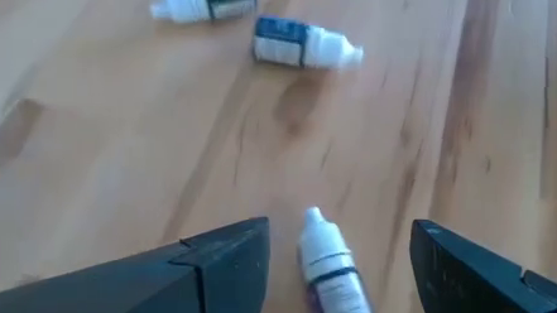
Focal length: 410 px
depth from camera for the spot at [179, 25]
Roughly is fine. 20 cm.
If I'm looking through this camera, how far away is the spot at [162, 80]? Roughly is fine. 19 cm.
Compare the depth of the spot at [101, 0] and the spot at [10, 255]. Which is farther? The spot at [101, 0].
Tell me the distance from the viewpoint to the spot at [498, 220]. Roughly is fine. 16 cm.
